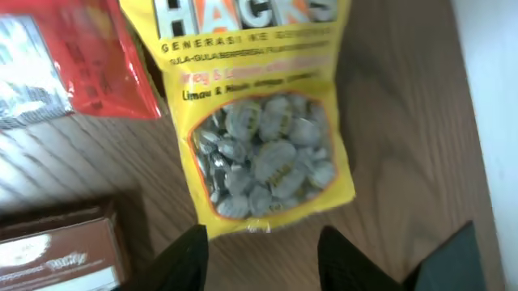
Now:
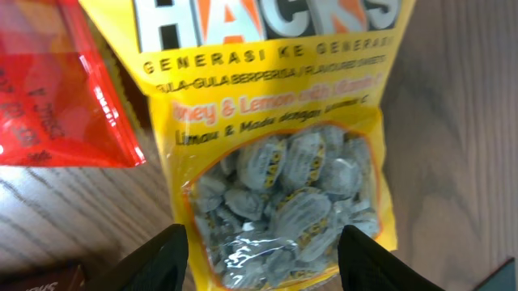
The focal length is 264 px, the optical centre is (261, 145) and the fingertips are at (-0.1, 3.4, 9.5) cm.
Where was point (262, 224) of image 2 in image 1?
[245, 166]
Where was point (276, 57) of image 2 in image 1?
[248, 41]
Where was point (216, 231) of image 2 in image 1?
[211, 171]
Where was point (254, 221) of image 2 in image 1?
[239, 164]
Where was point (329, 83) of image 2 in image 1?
[287, 60]
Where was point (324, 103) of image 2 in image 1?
[285, 74]
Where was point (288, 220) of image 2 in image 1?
[265, 162]
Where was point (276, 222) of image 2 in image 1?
[256, 165]
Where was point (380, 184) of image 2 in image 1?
[334, 139]
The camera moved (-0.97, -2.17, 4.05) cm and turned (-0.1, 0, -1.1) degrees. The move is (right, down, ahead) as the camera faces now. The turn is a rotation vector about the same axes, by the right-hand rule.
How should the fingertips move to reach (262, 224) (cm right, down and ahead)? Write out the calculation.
Same point in image 1: (245, 166)
Lens distortion: small
With the camera's turn undone = (245, 166) rotated by (0.1, 0, 1.1) degrees = (245, 165)
Disparity in y = 165 - 224 = -59 px
Pixels from centre = 165 - 145 = 20 px
Depth = (focal length × move down - pixels from centre × move ahead) / disparity = (264 × (-2.17) - 20 × 4.05) / (-59) = (-572.88 - 81) / (-59) = -653.88 / (-59) = 11.1 cm
Right of the camera = (x - centre x) × depth / focal length = (262 - 261) × 11.1 / 264 = 0.0 cm
Down from the camera = (y - centre y) × depth / focal length = (224 - 145) × 11.1 / 264 = 3.3 cm
From the fingertips = (right, down, depth) - fingertips = (0.0, 3.3, 11.1) - (-0.1, 3.4, 9.5) = (0.1, -0.1, 1.6) cm
Is that point where the fingertips would close? maybe
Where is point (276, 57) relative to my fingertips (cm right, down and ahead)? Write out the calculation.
Same point in image 1: (248, 41)
Lens distortion: small
With the camera's turn undone = (248, 41) rotated by (0.1, 0, 1.1) degrees = (250, 40)
Disparity in x = 250 - 276 = -26 px
Pixels from centre = 250 - 261 = -11 px
Depth = (focal length × move right - pixels from centre × move ahead) / disparity = (264 × (-0.97) - (-11) × 4.05) / (-26) = (-256.08 - (-44.55)) / (-26) = -211.53 / (-26) = 8.1 cm
Right of the camera = (x - centre x) × depth / focal length = (276 - 261) × 8.1 / 264 = 0.5 cm
Down from the camera = (y - centre y) × depth / focal length = (57 - 145) × 8.1 / 264 = -2.7 cm
From the fingertips = (right, down, depth) - fingertips = (0.5, -2.7, 8.1) - (-0.1, 3.4, 9.5) = (0.6, -6.1, -1.4) cm
Is that point where the fingertips would close? no
